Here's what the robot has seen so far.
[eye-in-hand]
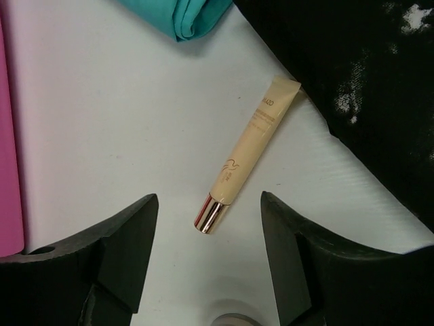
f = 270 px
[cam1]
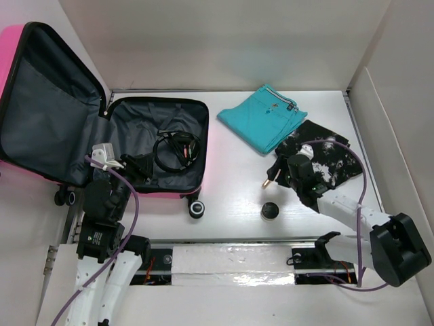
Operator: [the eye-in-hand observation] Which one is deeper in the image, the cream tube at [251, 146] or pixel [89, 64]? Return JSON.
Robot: {"value": "pixel [89, 64]"}
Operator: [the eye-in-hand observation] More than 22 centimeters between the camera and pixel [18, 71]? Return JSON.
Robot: {"value": true}
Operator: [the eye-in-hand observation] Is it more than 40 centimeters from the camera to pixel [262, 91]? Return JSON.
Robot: {"value": false}
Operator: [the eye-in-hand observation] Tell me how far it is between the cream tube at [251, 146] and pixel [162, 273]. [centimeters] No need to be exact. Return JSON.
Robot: {"value_cm": 14}
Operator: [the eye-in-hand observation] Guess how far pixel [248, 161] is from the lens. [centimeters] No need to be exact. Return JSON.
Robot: {"value_cm": 19}
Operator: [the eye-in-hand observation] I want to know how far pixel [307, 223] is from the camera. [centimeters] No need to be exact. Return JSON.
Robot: {"value_cm": 10}
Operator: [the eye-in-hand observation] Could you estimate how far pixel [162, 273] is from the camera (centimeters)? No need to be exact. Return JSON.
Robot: {"value_cm": 24}
